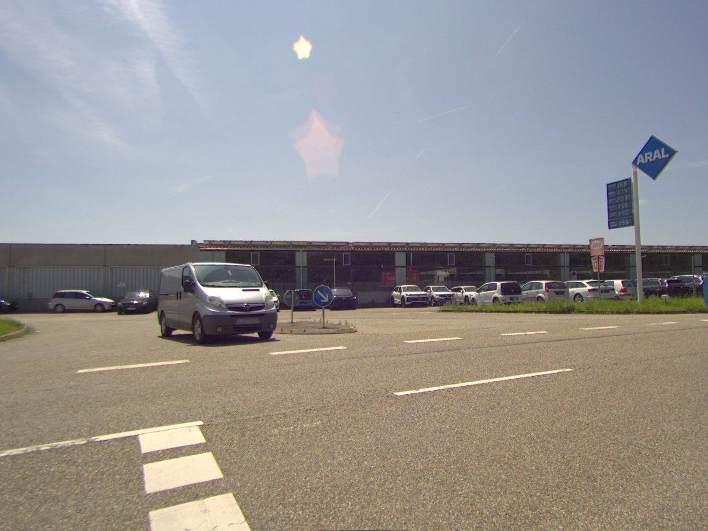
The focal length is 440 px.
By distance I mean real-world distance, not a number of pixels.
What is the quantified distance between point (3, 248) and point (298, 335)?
101 feet

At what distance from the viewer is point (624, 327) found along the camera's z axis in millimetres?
12088

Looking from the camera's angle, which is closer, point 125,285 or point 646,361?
point 646,361

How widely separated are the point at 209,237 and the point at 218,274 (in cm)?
2208

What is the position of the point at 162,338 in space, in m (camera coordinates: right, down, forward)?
(-5.01, 1.83, 11.55)

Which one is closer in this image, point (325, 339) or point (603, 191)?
point (325, 339)

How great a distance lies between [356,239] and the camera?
121 feet

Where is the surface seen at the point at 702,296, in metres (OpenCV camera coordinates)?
(15.88, 1.37, 19.38)

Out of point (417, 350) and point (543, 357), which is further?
point (417, 350)

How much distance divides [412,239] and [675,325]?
26023 millimetres

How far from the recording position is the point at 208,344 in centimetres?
959

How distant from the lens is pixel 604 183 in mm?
22406

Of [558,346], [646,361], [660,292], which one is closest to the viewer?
[646,361]

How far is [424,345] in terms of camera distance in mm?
8991

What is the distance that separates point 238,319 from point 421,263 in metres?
28.5

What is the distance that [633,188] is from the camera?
21101mm

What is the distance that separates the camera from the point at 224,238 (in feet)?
114

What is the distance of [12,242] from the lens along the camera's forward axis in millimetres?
31448

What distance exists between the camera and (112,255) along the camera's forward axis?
32.6m

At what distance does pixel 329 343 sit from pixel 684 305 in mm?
17721

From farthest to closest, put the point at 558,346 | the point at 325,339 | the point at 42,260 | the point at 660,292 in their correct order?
the point at 42,260
the point at 660,292
the point at 325,339
the point at 558,346

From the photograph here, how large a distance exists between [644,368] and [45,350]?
11.3m

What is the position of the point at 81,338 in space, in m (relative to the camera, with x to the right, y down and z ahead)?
(-7.40, 1.91, 12.05)
